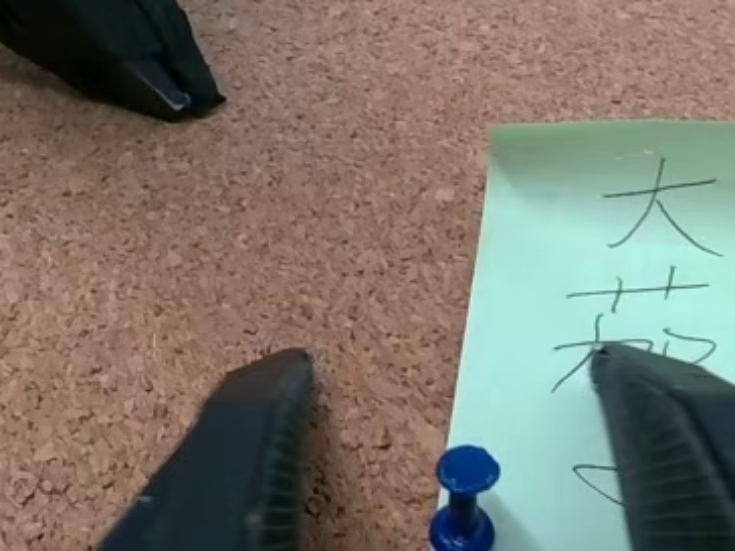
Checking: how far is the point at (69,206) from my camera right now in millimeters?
130 mm.
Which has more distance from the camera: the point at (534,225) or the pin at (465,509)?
The point at (534,225).
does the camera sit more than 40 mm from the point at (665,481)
Yes.
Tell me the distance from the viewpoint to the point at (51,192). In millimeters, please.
132 mm.
